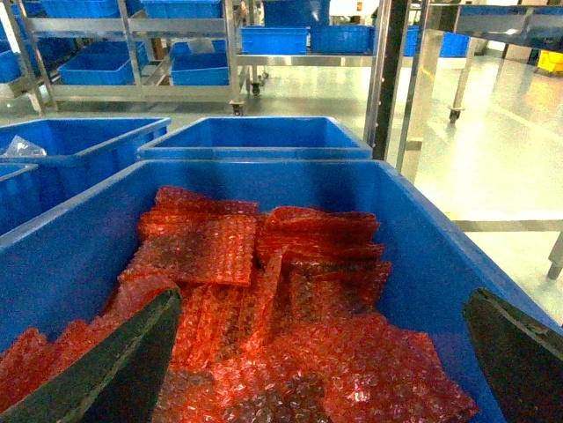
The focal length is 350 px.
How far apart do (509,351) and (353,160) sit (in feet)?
1.433

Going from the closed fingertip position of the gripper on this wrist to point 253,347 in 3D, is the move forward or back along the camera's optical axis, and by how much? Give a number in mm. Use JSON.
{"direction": "forward", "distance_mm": 162}

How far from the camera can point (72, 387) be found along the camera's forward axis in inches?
2.47

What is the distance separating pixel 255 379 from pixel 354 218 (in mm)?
248

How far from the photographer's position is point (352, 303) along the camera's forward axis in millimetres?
374

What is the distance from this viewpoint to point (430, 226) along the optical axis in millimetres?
297

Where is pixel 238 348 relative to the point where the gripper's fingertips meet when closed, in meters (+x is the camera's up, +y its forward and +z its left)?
(-0.079, 0.171, 0.047)

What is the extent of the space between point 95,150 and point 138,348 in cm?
58.9

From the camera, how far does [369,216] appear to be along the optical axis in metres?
0.435

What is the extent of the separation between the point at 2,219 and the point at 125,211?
0.529 feet

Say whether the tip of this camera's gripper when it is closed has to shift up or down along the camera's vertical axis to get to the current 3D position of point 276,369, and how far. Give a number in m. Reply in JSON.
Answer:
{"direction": "down", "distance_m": 0.080}

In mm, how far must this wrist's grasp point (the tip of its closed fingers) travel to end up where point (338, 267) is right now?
308

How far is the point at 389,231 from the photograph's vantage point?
1.342ft

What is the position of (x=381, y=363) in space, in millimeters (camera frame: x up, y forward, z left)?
(-95, 227, -60)

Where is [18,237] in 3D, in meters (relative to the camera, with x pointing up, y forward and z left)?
(-0.015, 0.262, 0.203)

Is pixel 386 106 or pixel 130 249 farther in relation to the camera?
pixel 386 106

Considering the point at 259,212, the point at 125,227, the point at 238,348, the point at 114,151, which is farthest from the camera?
the point at 114,151

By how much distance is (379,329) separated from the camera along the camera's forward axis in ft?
0.850

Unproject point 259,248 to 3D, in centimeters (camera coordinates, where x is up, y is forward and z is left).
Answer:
(-3.5, 40.1, 3.3)

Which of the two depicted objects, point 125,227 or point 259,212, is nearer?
point 125,227

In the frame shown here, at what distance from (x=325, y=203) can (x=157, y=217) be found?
23.4 centimetres

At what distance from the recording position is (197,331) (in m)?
0.288

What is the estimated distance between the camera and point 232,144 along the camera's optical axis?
0.960 metres

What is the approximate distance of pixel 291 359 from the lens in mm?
243

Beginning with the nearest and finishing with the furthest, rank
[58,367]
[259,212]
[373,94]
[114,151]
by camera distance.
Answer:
1. [58,367]
2. [259,212]
3. [114,151]
4. [373,94]

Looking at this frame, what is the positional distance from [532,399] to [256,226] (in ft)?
1.222
